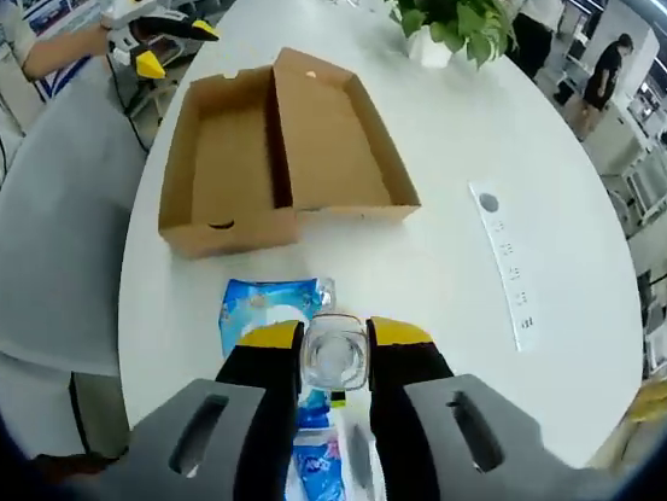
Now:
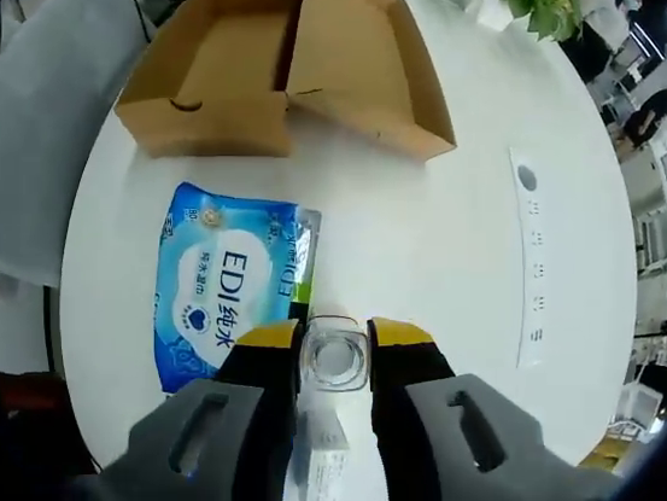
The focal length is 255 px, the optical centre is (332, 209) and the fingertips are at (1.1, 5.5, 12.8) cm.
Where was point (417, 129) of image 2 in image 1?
[390, 207]
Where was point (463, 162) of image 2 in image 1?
[432, 209]
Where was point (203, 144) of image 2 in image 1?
[235, 247]
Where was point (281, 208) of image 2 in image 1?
[308, 283]
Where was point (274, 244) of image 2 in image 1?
[308, 309]
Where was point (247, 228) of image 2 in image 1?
[286, 303]
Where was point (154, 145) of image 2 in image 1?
[192, 251]
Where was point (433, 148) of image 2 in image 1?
[406, 211]
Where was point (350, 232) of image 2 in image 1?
[357, 287]
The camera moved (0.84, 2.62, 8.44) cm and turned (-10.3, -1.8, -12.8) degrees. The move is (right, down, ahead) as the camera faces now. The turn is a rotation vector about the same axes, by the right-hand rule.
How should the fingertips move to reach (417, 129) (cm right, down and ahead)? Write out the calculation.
Same point in image 1: (390, 207)
Lens distortion: too large to triangulate
Depth ≈ 18.6 cm
Right of the camera ≈ 6.7 cm
Down from the camera ≈ -6.3 cm
From the fingertips = (right, down, depth) - fingertips = (6.7, -6.3, 18.6) - (1.1, 5.5, 12.8) = (5.6, -11.8, 5.8) cm
Between the fingers? no
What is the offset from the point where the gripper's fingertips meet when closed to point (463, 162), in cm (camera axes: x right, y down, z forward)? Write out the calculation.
Same point in image 1: (432, 209)
Lens distortion: too large to triangulate
Depth ≈ 26.6 cm
Right of the camera ≈ 15.3 cm
Down from the camera ≈ -5.5 cm
From the fingertips = (right, down, depth) - fingertips = (15.3, -5.5, 26.6) - (1.1, 5.5, 12.8) = (14.2, -11.0, 13.8) cm
Between the fingers? no
